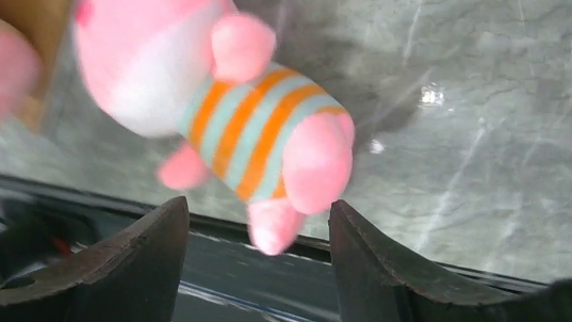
### Is the tool tip left of the pink toy at [176, 63]? True or false?
false

### Determine how far the end effector tips are from the striped shirt at [240, 125].
roughly 63 millimeters

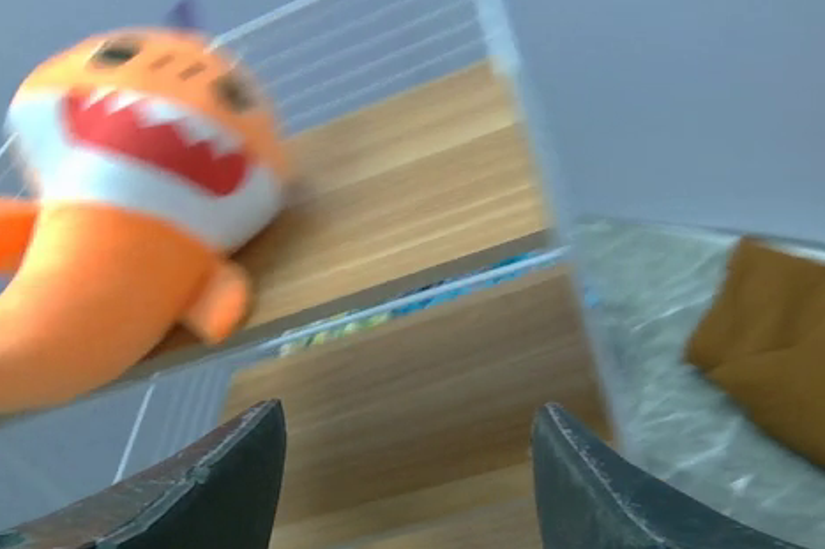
### Is the tool tip left of the orange shark at [145, 142]? True or false?
false

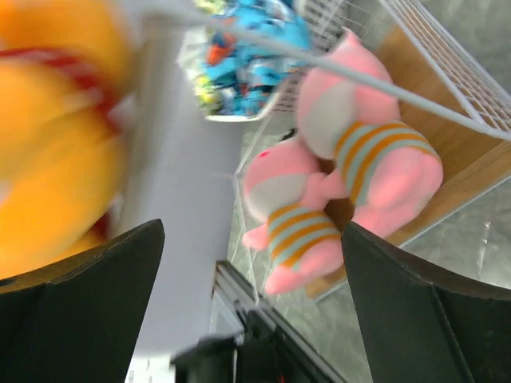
### Is the tool tip left of the striped shirt at [297, 227]? True or false?
true

